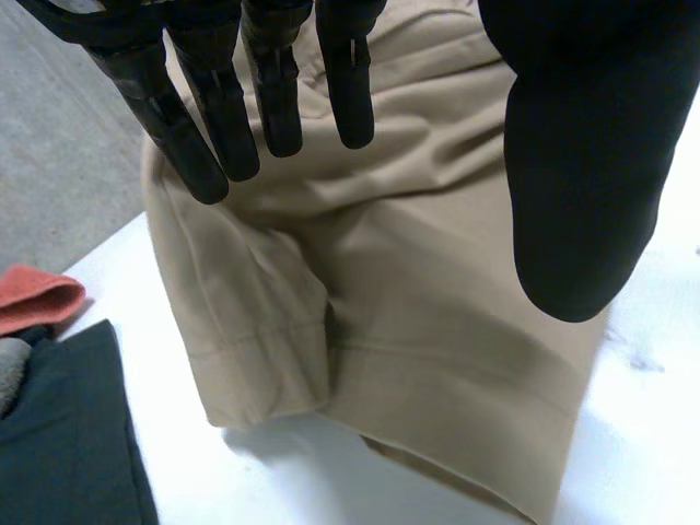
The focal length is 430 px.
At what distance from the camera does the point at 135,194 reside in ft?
2.026

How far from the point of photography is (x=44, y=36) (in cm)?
49.6

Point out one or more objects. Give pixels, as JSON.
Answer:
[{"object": "leg hems", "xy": [424, 396]}]
